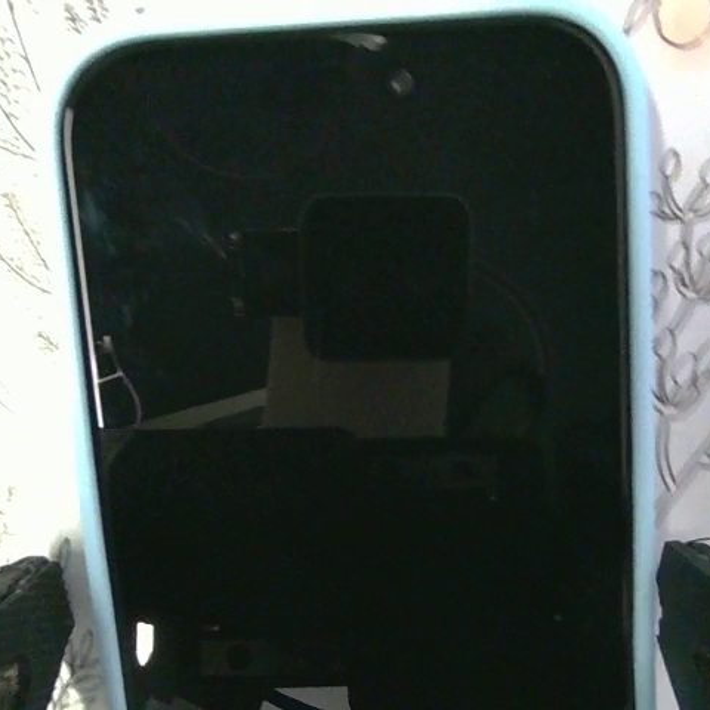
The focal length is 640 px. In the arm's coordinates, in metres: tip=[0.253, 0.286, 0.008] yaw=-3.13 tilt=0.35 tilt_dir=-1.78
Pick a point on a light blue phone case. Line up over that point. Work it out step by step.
Light blue phone case: pixel (150, 30)
Where the gripper would land: (367, 583)
Offset right in the image ≈ -0.028 m
Offset up in the image ≈ 0.080 m
Image right, in the arm's axes = (cos(yaw), sin(yaw)) = (cos(-3.13), sin(-3.13)) = (-1.000, -0.012)
Image up, in the arm's axes = (-sin(yaw), cos(yaw)) = (0.012, -1.000)
Move = offset right * image right + offset up * image up = -0.028 * (-1.000, -0.012) + 0.080 * (0.012, -1.000) = (0.029, -0.080) m
Target = tip + move = (0.253, 0.286) + (0.029, -0.080) = (0.282, 0.206) m
Distance to move = sqrt(0.029^2 + (-0.080)^2) = 0.085 m
Lined up already (within 0.02 m)? 0.085 >= 0.02, so no
